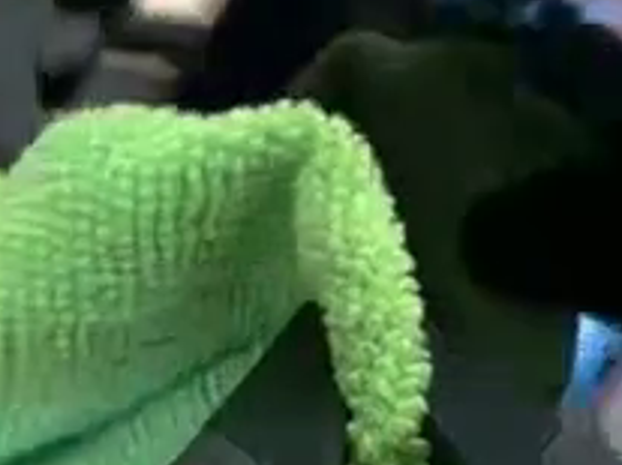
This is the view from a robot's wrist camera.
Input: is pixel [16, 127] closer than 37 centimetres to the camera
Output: yes
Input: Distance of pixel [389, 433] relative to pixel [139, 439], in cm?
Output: around 3.7 centimetres
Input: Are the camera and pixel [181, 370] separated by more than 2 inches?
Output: yes
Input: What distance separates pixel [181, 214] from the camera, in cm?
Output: around 9.7 centimetres
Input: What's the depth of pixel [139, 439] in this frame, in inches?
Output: around 4.2 inches
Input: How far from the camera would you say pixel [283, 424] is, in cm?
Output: around 7.5 centimetres
